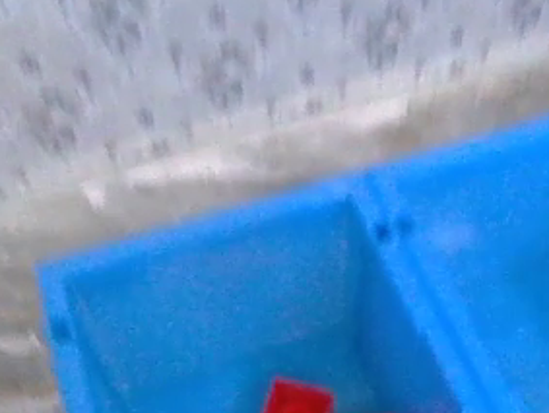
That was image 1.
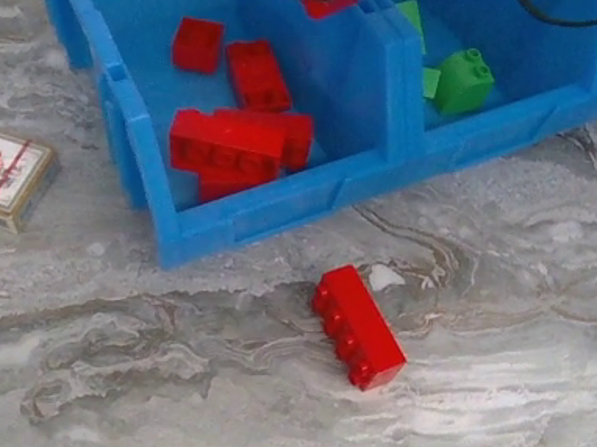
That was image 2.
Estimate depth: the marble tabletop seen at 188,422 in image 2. Roughly 32.0 cm from the viewpoint.
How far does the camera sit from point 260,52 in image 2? 44.9 cm from the camera.
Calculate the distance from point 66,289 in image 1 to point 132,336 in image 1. About 5.1 cm apart.
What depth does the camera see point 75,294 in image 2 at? 35.1 cm from the camera.
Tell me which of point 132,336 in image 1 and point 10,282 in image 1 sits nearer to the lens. It looks like point 132,336 in image 1 is nearer.
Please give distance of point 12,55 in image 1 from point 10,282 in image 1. Around 13.3 cm.
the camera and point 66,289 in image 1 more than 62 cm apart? no
